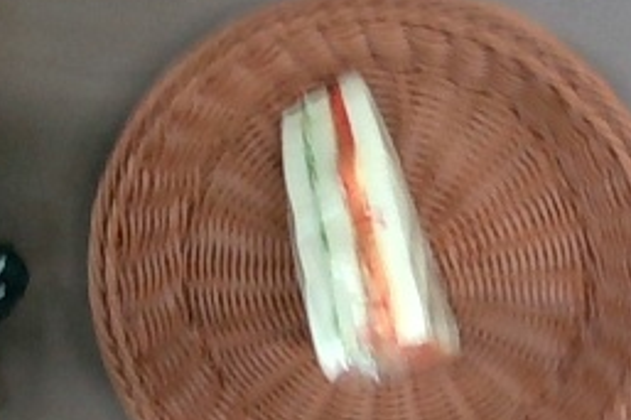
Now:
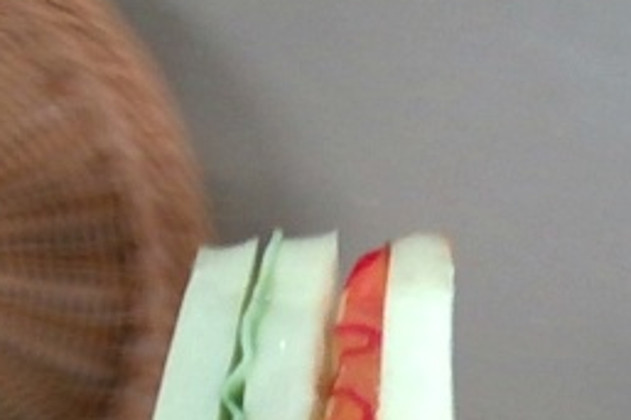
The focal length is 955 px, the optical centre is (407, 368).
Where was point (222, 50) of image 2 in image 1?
out of view
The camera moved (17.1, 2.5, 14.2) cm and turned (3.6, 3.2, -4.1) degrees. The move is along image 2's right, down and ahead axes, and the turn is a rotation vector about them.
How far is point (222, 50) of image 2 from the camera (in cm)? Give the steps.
In image 1: out of view, so can't triangulate
Depth ≈ 35.2 cm
